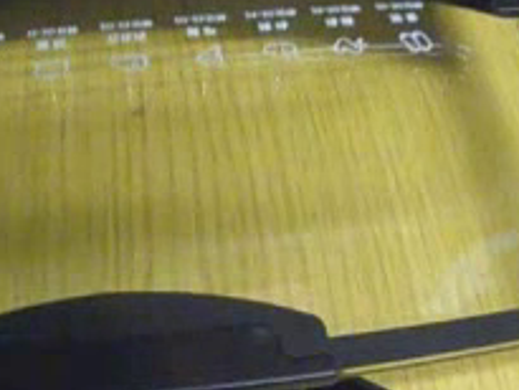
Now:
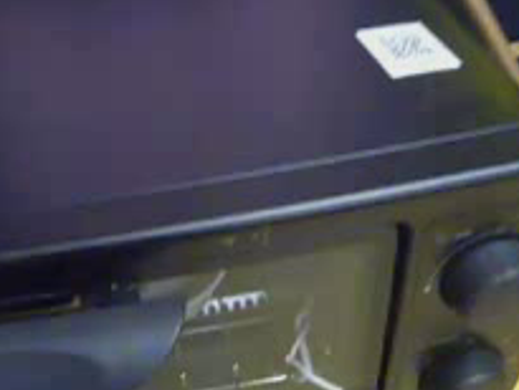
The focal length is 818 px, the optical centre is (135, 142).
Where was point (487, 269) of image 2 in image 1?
out of view
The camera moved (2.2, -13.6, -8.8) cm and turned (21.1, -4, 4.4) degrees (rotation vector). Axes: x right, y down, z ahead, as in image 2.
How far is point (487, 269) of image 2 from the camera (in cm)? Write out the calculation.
Same point in image 1: out of view, so can't triangulate
Estimated depth ≈ 23.9 cm
